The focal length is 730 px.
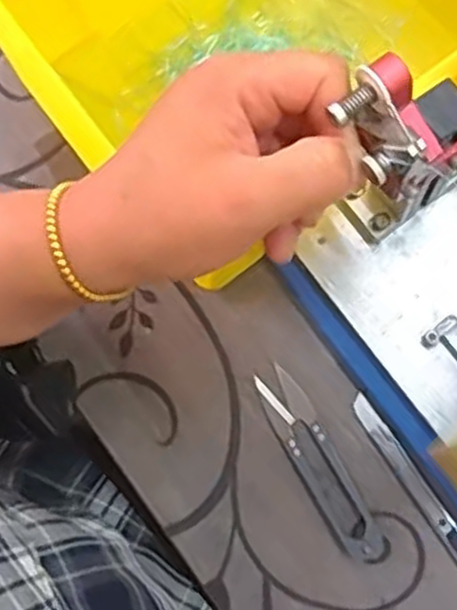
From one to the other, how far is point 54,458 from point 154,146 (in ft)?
0.704

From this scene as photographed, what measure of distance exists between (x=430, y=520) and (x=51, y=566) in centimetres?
18.9

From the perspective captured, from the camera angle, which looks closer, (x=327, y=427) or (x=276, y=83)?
(x=276, y=83)

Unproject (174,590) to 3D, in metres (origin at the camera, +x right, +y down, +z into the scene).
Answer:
(-0.025, 0.142, 0.376)

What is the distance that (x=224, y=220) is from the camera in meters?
0.248

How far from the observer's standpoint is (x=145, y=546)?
0.388 metres

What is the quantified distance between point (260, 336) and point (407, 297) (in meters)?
0.081

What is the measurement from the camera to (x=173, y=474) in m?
0.382

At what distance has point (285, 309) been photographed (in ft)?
1.296

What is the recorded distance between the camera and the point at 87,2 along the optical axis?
402mm

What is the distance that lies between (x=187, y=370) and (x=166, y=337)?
0.068 ft

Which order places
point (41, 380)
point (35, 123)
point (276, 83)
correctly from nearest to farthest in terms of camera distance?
point (276, 83)
point (41, 380)
point (35, 123)

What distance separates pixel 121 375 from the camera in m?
0.394

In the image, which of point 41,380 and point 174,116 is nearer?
point 174,116

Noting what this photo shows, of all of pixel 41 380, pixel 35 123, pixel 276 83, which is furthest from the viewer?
pixel 35 123

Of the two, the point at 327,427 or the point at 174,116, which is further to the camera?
the point at 327,427

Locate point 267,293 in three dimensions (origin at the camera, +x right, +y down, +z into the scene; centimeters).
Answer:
(2.2, -0.7, 39.7)

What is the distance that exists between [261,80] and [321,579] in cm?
24.4

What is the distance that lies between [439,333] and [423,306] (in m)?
0.016

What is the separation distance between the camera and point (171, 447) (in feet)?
1.262

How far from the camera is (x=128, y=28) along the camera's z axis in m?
0.433

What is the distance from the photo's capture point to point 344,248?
372mm

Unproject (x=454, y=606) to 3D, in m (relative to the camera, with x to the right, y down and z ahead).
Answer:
(0.112, 0.148, 0.353)
